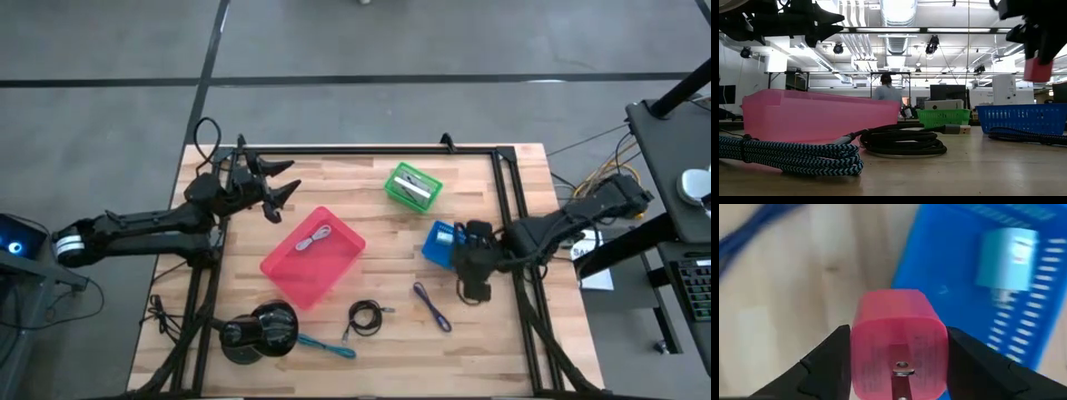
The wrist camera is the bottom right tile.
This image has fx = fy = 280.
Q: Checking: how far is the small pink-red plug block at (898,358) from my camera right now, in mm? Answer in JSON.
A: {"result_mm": 93}
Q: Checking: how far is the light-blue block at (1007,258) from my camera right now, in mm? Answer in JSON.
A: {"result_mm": 199}
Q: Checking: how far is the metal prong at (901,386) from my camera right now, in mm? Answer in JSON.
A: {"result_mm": 89}
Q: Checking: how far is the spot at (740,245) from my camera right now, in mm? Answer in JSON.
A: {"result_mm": 203}
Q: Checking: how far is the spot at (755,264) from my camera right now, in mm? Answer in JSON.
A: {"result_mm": 210}
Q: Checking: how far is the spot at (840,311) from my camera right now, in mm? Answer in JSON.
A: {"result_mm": 226}
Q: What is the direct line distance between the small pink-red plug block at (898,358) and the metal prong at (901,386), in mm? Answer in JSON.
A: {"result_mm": 9}
